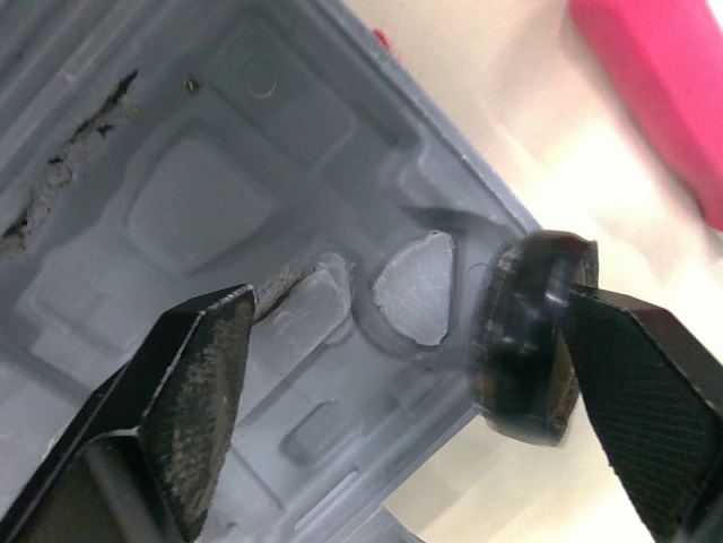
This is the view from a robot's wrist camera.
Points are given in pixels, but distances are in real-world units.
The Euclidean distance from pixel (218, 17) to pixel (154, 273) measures 6 cm.
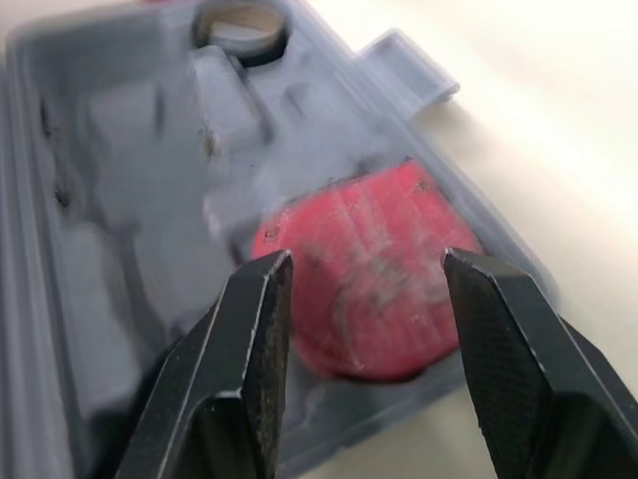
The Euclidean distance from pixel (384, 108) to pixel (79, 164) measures 11 cm.
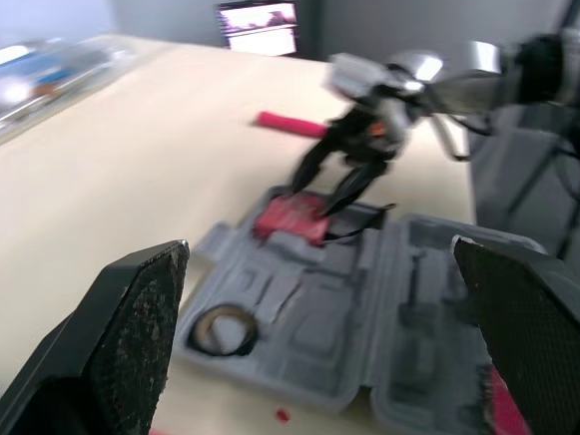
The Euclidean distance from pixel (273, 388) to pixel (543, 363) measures 18 cm.
